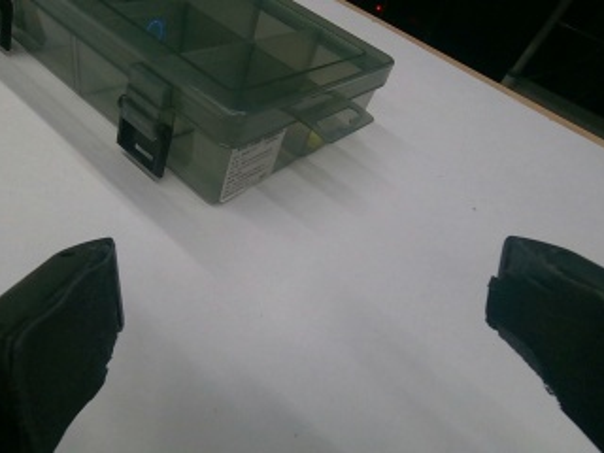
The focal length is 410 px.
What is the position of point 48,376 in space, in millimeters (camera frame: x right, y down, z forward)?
(-38, 22, 58)

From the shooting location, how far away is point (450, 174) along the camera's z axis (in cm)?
25.9

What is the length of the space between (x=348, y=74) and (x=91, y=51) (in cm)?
11.6

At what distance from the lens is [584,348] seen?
71 millimetres

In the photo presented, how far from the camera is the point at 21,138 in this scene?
0.164m

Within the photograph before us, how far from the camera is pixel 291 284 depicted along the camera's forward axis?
157 millimetres

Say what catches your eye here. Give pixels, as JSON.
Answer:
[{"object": "box", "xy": [219, 65]}]

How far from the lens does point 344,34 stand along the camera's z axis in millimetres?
238

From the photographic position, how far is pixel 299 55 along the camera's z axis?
237mm

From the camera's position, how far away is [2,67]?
0.194 m

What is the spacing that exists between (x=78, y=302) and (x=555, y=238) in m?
0.254

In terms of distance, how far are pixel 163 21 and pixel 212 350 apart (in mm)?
171

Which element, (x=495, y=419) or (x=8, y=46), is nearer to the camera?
(x=495, y=419)

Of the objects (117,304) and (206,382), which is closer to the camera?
(117,304)

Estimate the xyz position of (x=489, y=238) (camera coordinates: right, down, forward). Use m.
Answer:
(0.098, 0.006, 0.223)

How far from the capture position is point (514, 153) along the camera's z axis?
31.0 cm

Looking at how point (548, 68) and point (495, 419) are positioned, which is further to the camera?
point (548, 68)

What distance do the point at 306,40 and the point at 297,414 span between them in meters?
0.198
